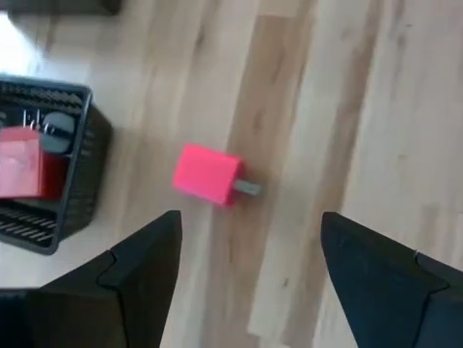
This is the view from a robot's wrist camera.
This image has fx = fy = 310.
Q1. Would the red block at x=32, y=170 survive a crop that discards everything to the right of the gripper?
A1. yes

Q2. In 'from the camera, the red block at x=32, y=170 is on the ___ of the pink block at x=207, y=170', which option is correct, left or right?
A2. left

